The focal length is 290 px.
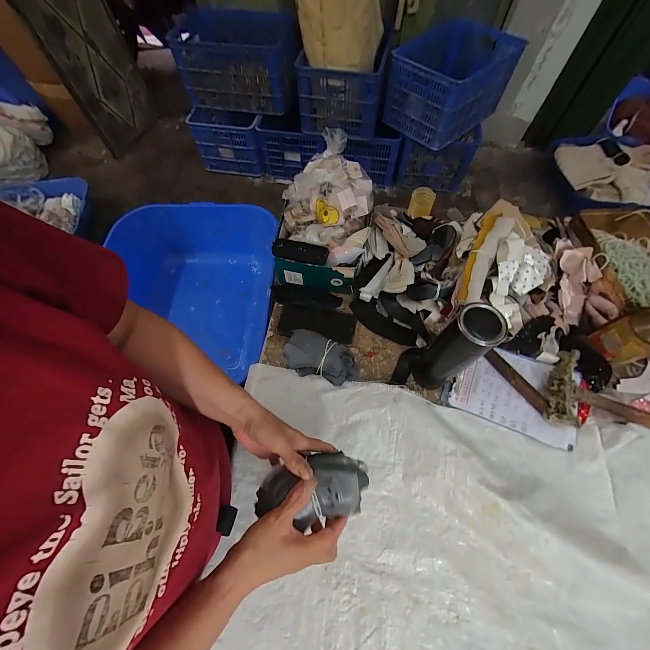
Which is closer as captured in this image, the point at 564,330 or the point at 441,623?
the point at 441,623

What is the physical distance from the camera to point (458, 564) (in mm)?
436

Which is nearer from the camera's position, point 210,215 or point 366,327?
point 366,327

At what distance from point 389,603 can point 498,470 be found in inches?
10.32

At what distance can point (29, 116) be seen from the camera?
172.7 cm

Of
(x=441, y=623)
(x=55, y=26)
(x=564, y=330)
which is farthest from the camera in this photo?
(x=55, y=26)

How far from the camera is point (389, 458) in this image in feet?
1.64

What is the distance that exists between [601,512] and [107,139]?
2.73 metres

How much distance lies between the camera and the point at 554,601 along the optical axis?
1.360ft

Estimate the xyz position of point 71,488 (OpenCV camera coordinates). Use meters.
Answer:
(-0.144, 0.092, 0.162)

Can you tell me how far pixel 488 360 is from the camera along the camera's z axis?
0.57 meters

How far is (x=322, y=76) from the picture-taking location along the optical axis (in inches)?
53.89

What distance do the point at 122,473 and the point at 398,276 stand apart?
1.849ft

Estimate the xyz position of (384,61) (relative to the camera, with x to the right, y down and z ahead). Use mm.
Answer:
(395, -1763, 1918)

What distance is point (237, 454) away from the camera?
0.50 m

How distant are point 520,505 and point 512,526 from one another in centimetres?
3.3

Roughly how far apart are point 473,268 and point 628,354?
0.29 metres

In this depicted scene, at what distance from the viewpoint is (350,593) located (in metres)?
0.42

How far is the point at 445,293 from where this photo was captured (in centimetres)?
58.3

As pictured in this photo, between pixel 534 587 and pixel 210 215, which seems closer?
pixel 534 587

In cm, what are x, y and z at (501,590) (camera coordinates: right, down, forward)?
(25.8, 38.9, 42.1)

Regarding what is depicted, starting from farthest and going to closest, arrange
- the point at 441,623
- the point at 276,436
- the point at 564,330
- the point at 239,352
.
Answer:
1. the point at 239,352
2. the point at 564,330
3. the point at 441,623
4. the point at 276,436

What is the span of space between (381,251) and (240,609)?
66.5cm
